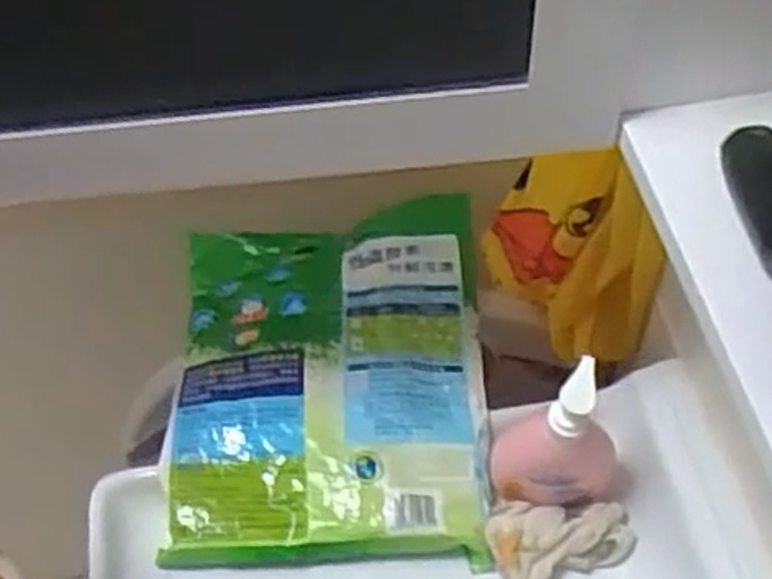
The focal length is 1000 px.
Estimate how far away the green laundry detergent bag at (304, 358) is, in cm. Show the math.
Endpoints: (406, 199), (406, 557)
True size ≈ 29.8 cm
Apparent size = 557 - 199 = 358 px
Distance = focal length * true size / apparent size = 1000 * 29.8 / 358 = 83.2 cm
